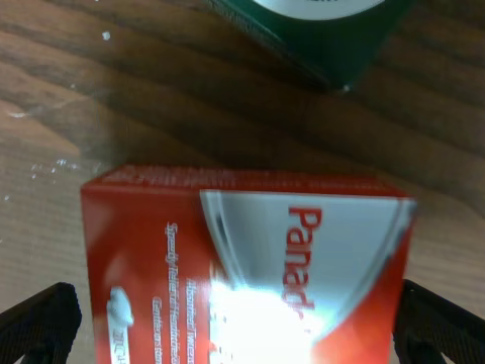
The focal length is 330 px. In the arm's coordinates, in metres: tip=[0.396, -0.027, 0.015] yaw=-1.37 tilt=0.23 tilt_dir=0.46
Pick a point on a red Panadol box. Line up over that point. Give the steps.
Red Panadol box: at (247, 261)
Going straight down, the gripper lands at: (222, 299)
Error right in the image ≈ 0.007 m
Error up in the image ≈ 0.015 m
Image right, in the arm's axes = (cos(yaw), sin(yaw)) = (cos(-1.37), sin(-1.37)) = (0.199, -0.980)
Image up, in the arm's axes = (-sin(yaw), cos(yaw)) = (0.980, 0.199)
Move = error right × image right + error up × image up = 0.007 × (0.199, -0.980) + 0.015 × (0.980, 0.199) = (0.016, -0.004) m
New position = tip + move = (0.396, -0.027) + (0.016, -0.004) = (0.412, -0.031) m
Length of the move = √(0.016² + (-0.004)²) = 0.016 m
Lined up to begin with (within 0.02 m)? 0.016 < 0.02, so yes
